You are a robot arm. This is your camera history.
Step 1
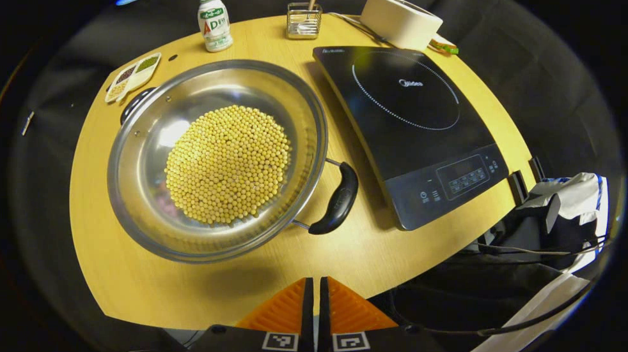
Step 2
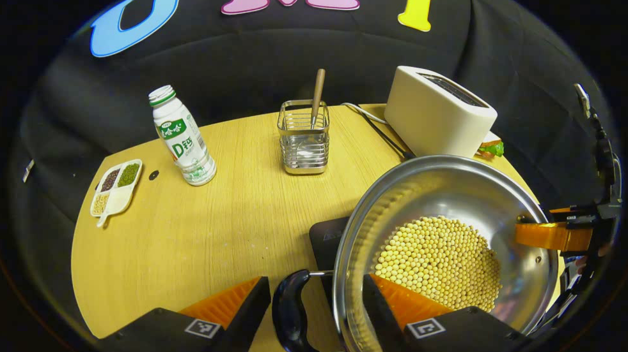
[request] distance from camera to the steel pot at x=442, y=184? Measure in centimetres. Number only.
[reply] 19.9
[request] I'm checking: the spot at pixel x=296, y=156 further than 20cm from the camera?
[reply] yes
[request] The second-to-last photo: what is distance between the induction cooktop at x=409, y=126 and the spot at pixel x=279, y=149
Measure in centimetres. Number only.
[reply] 18.2
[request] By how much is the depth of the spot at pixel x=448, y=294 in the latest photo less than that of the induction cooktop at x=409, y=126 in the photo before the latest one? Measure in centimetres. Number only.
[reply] 10.6
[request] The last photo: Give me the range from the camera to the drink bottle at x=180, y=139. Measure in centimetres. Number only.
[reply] 25.4
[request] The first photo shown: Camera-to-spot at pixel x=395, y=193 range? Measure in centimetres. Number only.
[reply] 22.3
